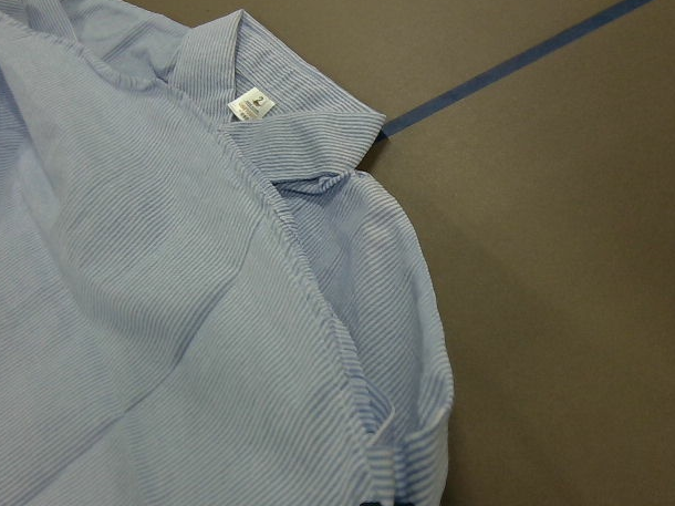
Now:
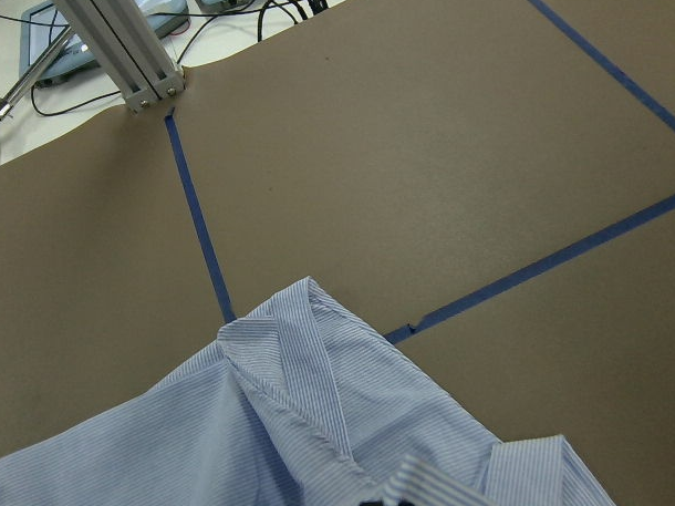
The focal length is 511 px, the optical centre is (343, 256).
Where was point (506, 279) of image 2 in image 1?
[482, 74]
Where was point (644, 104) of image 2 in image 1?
out of view
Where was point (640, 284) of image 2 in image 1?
[646, 65]
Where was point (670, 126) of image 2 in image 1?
out of view
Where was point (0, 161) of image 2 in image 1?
out of view
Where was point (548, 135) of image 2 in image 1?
out of view
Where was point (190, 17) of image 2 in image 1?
out of view
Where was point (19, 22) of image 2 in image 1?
out of view
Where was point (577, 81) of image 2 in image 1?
out of view
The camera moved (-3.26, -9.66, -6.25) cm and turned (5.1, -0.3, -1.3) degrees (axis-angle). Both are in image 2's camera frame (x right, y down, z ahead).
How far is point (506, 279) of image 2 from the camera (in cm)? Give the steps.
In image 1: (482, 74)
Lens distortion: small
With the camera's turn undone = (482, 74) rotated by (-5.1, 0.3, 1.3) degrees = (485, 127)
Parallax in y = 127 − 279 = -152 px
Pixels from centre = 127 − 256 = -129 px
Depth = (focal length × move down − pixels from centre × move ahead) ÷ parallax = (511 × (-9.66) − (-129) × (-6.25)) ÷ (-152) = (-4936.26 − 806.25) ÷ (-152) = -5742.51 ÷ (-152) = 37.8 cm
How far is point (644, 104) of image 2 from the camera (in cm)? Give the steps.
In image 1: out of view, so can't triangulate
Estimated depth ≈ 42.9 cm
